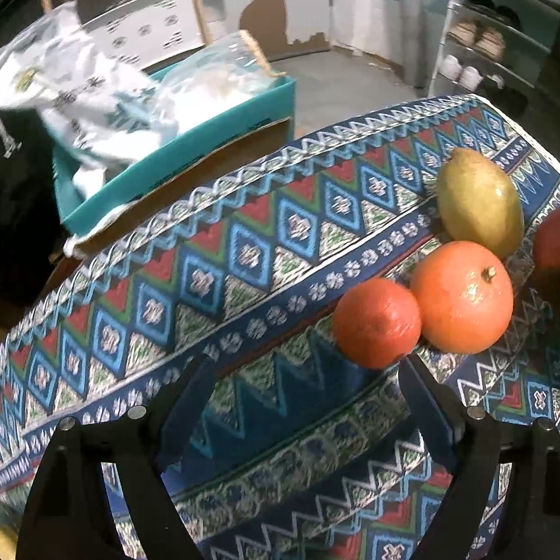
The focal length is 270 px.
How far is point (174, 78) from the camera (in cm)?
24.8
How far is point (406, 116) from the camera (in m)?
0.21
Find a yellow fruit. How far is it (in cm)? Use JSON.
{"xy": [478, 198], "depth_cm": 13.6}
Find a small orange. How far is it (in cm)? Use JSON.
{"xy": [377, 315], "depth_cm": 11.8}
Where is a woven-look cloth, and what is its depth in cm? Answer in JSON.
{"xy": [306, 452], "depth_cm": 12.6}
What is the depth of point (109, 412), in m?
0.12
